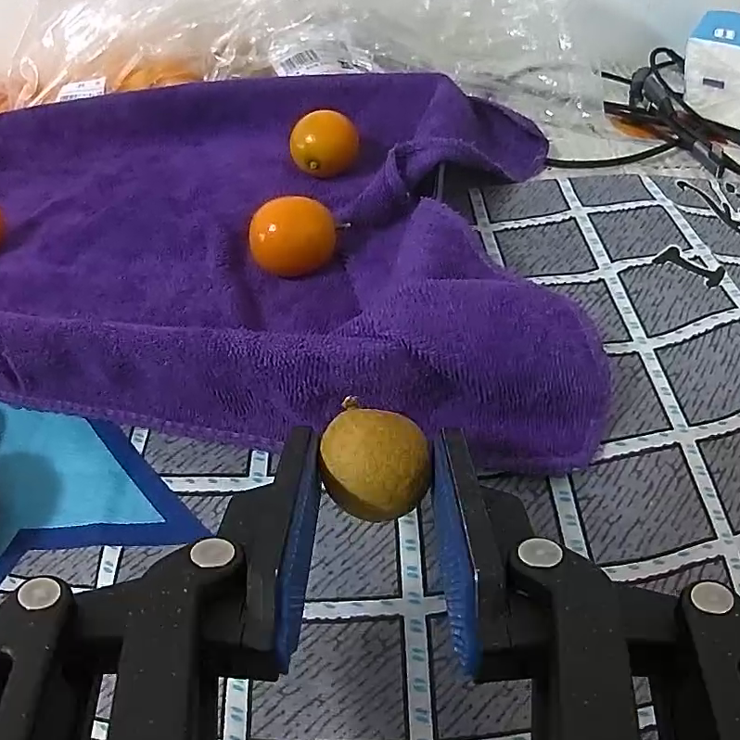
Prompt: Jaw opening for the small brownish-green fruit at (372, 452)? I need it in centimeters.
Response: 2.3 cm

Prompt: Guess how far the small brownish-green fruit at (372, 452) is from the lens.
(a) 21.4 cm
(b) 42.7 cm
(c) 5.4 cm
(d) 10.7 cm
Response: (d)

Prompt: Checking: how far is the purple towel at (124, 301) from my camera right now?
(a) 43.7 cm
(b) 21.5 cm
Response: (b)

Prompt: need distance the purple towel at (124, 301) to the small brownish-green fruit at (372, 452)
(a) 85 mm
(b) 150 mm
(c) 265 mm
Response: (b)

